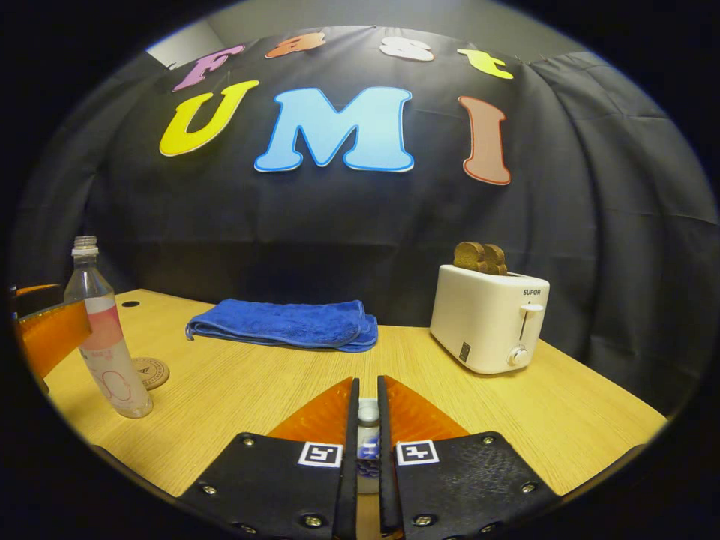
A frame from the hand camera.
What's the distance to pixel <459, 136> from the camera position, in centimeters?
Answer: 46.3 cm
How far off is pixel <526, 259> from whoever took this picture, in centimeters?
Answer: 50.8 cm
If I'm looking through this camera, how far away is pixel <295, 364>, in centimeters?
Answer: 31.8 cm
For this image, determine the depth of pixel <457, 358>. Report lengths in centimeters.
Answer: 34.1 cm
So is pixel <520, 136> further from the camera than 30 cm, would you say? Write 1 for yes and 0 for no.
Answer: 1
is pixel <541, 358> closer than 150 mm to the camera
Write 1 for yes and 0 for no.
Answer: 0
